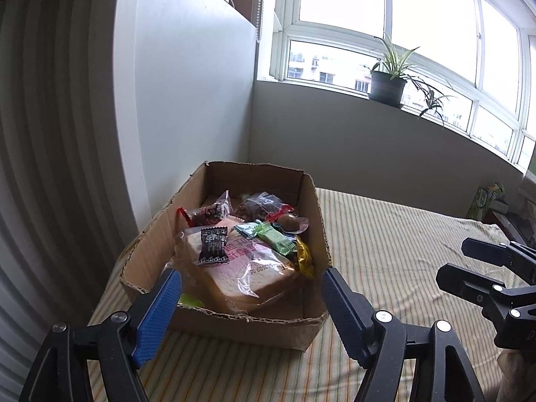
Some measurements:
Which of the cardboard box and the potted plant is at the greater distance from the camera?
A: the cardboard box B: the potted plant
B: the potted plant
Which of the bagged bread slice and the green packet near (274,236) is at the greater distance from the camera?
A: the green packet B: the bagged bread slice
A: the green packet
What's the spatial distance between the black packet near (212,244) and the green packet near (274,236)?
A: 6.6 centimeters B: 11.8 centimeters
A: 6.6 centimeters
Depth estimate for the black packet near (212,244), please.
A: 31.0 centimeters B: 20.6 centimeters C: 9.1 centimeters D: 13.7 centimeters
B: 20.6 centimeters
